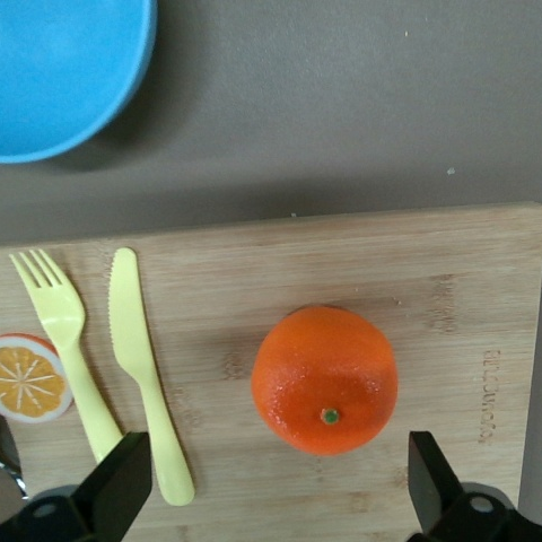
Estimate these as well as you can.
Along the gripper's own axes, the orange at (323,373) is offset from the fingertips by 0.017 meters to the right, 0.014 meters up and 0.040 meters forward.
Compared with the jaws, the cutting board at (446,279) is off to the right.
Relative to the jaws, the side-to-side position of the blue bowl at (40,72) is 0.117 meters to the left.
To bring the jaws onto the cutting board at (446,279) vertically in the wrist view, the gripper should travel 0.053 meters up.
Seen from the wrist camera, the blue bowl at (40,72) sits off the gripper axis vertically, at 0.154 meters up.
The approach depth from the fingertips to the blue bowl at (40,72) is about 0.054 meters.
